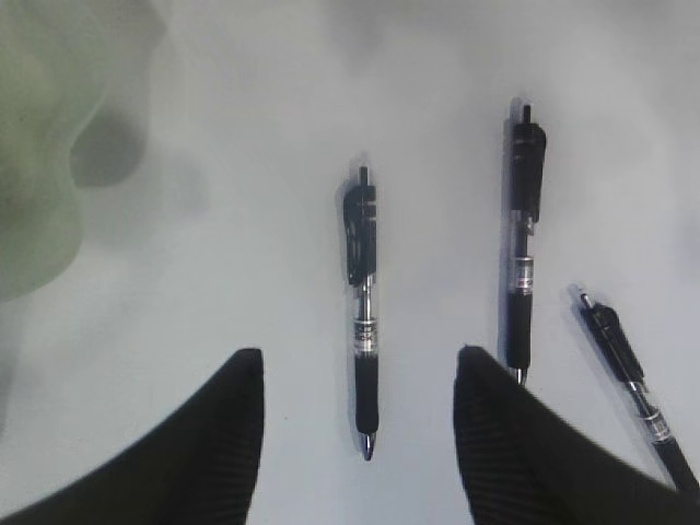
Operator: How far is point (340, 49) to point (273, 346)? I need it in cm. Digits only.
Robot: 14.7
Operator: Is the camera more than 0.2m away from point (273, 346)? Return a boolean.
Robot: True
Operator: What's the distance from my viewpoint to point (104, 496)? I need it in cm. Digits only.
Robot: 6.7
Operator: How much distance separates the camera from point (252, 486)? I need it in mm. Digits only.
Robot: 107
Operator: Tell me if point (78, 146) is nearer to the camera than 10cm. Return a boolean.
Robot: False
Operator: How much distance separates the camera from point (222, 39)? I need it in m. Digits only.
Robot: 0.250
